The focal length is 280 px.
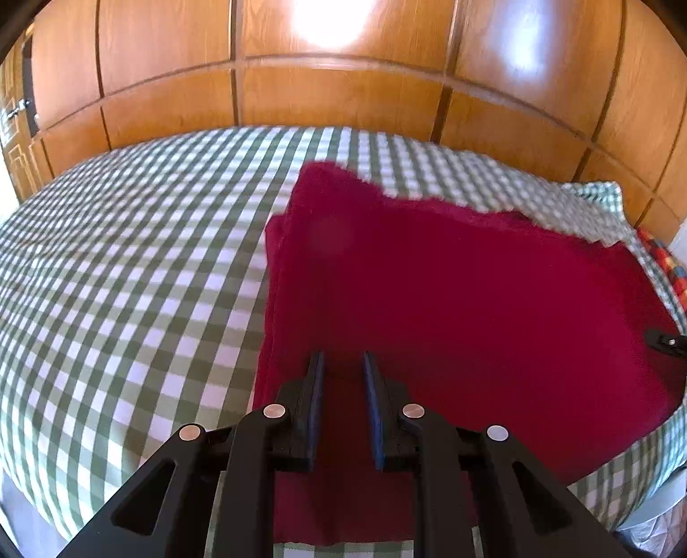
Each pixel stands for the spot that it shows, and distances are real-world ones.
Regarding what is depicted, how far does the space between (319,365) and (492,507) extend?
81 millimetres

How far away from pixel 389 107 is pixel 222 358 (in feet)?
1.648

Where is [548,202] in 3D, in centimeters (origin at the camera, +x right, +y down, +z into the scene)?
(39.3, -15.5, 40.8)

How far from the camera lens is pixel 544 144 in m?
0.444

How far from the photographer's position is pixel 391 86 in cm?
41.4

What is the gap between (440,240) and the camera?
0.213 meters

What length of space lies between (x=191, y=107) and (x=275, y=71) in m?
0.194

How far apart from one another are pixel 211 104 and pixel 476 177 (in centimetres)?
52.2

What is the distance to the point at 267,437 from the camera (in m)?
0.063

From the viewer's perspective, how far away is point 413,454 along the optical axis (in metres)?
0.063

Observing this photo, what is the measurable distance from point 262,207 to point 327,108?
1.023 ft

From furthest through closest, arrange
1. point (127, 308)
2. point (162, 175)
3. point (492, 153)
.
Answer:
point (492, 153), point (162, 175), point (127, 308)

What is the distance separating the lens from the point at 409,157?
40.8 cm

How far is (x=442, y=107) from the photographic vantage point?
434mm

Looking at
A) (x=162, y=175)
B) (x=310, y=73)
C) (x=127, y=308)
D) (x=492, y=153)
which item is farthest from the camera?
(x=492, y=153)

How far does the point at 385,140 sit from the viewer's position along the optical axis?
442 mm

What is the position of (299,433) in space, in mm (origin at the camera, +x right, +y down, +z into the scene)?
(-13, 44, 69)

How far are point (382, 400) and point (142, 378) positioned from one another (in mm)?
165

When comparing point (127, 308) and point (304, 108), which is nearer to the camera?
point (127, 308)

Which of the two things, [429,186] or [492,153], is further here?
[492,153]

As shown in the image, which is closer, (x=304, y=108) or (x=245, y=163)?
(x=245, y=163)

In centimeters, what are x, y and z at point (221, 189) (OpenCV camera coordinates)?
(-14.7, -11.1, 29.9)

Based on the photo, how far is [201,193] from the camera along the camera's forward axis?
0.293m
